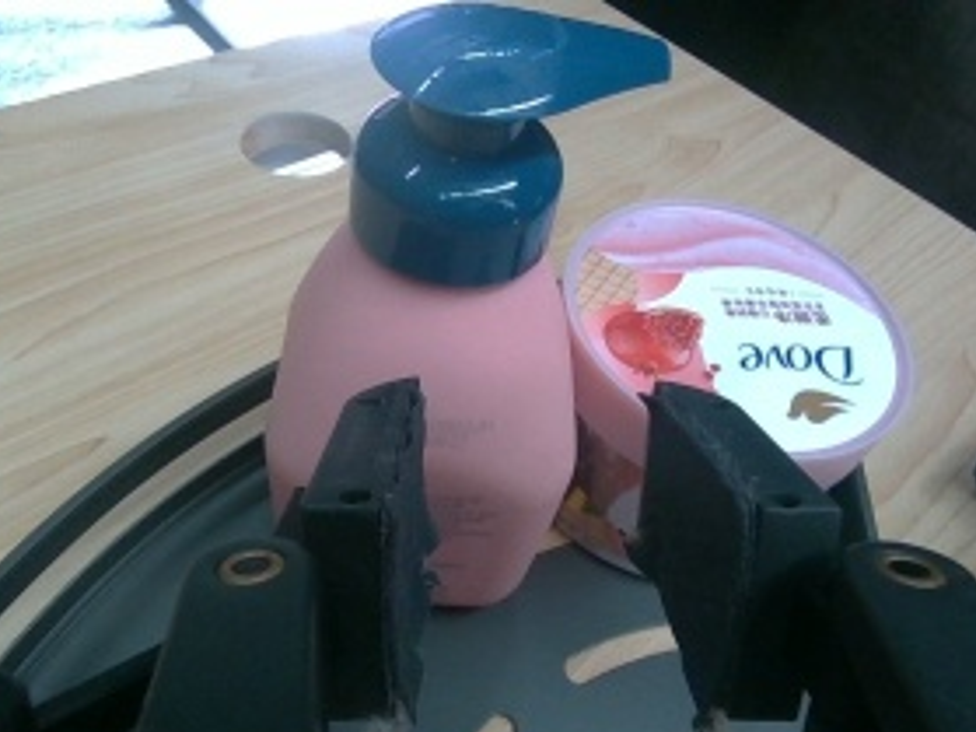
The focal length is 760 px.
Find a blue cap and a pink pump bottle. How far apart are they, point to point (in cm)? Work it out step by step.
Blue cap: pixel (488, 68), depth ≈ 12.0 cm
Pink pump bottle: pixel (425, 302), depth ≈ 13.9 cm
Difference in the image plane ≈ 3.6 cm
Depth difference = 13.9 − 12.0 = 1.9 cm
Total distance = √(difference in the image plane² + depth difference²) = √(3.6² + 1.9²) = 4.1 cm
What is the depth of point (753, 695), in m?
0.082
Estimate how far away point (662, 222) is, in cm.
22.4
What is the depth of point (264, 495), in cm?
23.1
